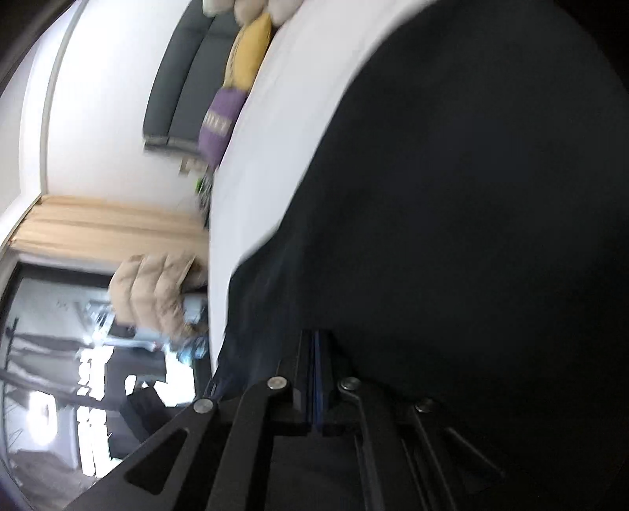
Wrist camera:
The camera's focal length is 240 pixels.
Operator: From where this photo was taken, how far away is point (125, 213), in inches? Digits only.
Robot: 61.0
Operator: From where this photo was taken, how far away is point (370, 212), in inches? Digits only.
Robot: 4.6
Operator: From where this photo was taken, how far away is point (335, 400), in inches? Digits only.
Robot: 3.1
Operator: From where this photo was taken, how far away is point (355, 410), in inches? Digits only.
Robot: 2.8
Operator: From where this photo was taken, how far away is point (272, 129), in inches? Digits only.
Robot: 13.2
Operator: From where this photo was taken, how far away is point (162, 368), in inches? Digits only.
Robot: 77.3
